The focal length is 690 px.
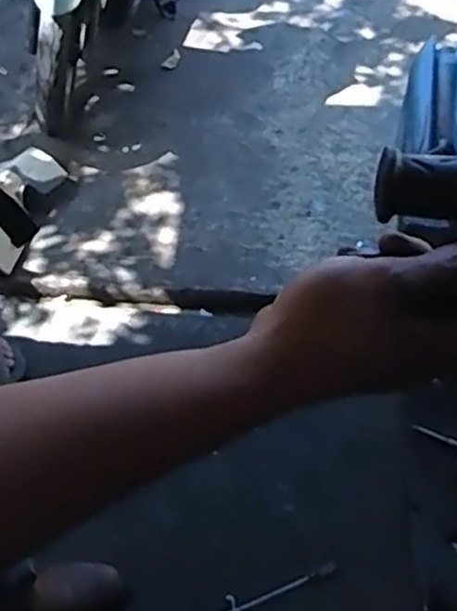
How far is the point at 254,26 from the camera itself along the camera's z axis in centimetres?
249.5

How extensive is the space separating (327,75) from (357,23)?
0.31 metres

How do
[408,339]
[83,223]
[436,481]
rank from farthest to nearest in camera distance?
[83,223] > [436,481] > [408,339]

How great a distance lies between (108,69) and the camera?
230.1 cm

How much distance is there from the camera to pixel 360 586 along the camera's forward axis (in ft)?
3.99

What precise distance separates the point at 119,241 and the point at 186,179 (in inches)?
11.72

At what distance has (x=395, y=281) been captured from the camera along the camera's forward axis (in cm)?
30.8

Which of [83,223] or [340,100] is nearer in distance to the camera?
[83,223]

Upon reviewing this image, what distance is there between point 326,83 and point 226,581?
163.0cm

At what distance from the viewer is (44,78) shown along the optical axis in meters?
1.78

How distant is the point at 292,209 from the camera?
1903 mm

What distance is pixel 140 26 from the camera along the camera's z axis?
8.169 feet

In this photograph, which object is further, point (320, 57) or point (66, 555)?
point (320, 57)

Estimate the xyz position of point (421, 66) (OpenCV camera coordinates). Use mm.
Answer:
(425, -529, 1548)

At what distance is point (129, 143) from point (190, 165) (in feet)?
0.72

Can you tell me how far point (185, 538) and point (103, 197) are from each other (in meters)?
1.01

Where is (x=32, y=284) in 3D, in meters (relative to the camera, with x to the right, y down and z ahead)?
(-0.519, -0.056, 1.785)

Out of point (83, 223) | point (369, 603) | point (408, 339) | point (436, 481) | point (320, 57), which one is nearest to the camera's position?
point (408, 339)

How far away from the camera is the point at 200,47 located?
2.43 metres

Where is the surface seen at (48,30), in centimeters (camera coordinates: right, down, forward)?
(-47.0, -71.9, 174.4)

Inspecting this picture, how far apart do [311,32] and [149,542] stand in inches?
72.93

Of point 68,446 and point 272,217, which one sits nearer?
point 68,446

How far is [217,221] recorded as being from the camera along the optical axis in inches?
74.06
